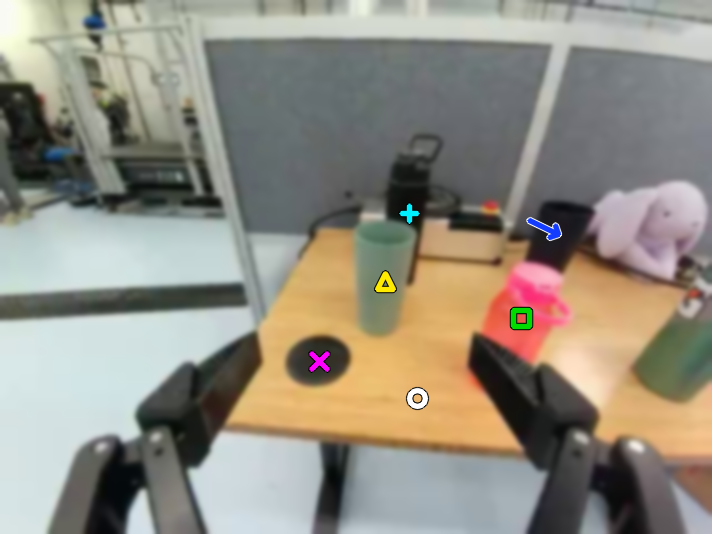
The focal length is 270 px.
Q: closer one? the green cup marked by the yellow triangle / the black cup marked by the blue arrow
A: The green cup.
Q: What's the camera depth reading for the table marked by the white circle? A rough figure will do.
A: 34 cm.
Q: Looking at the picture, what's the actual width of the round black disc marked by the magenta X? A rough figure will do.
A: 9 cm.
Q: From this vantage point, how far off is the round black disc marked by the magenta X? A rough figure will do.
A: 38 cm.
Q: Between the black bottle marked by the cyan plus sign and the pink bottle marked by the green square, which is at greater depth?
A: The black bottle.
